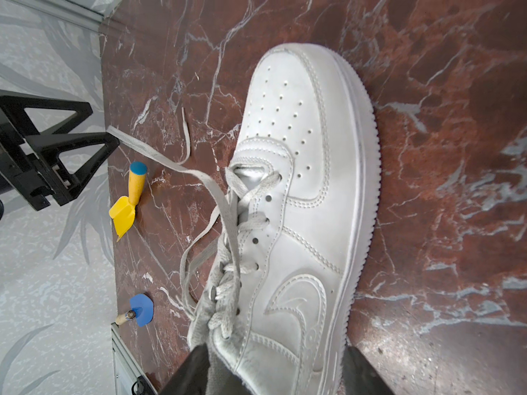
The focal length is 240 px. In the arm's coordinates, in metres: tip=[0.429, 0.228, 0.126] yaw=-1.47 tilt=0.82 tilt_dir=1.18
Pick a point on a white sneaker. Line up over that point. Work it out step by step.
White sneaker: at (303, 168)
Spot straight below the gripper: (377, 277)
Error right in the image ≈ -0.026 m
Error up in the image ≈ 0.072 m
Image right, in the arm's axes = (cos(yaw), sin(yaw)) = (cos(-1.47), sin(-1.47)) = (0.101, -0.995)
Image up, in the arm's axes = (-sin(yaw), cos(yaw)) = (0.995, 0.101)
Move = error right × image right + error up × image up = -0.026 × (0.101, -0.995) + 0.072 × (0.995, 0.101) = (0.069, 0.033) m
Goal = tip + move = (0.429, 0.228) + (0.069, 0.033) = (0.498, 0.261) m
Distance to move = √(0.069² + 0.033²) = 0.076 m
Lined up already (within 0.02 m)? 0.076 ≥ 0.02, so no
